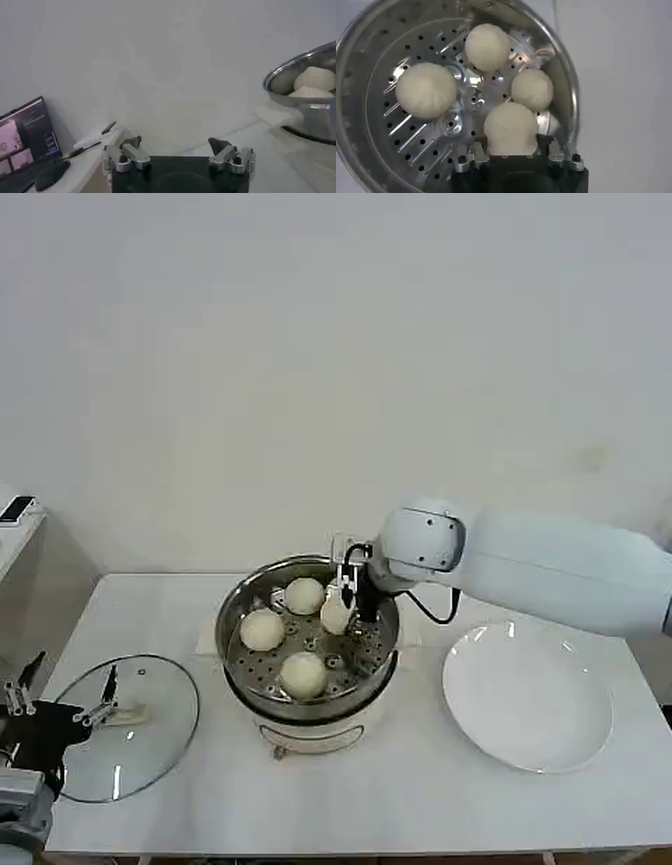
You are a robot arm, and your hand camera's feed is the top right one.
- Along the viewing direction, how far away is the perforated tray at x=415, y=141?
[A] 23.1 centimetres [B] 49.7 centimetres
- A
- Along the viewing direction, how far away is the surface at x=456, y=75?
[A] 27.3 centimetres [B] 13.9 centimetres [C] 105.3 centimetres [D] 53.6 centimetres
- A
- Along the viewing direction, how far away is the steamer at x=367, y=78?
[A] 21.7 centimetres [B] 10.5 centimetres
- A
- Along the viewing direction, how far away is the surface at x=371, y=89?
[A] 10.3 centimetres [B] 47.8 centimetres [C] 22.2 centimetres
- C
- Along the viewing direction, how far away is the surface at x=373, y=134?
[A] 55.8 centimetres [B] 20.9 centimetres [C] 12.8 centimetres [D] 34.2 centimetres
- B
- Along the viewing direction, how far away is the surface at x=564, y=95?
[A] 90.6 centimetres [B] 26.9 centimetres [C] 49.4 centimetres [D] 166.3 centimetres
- B
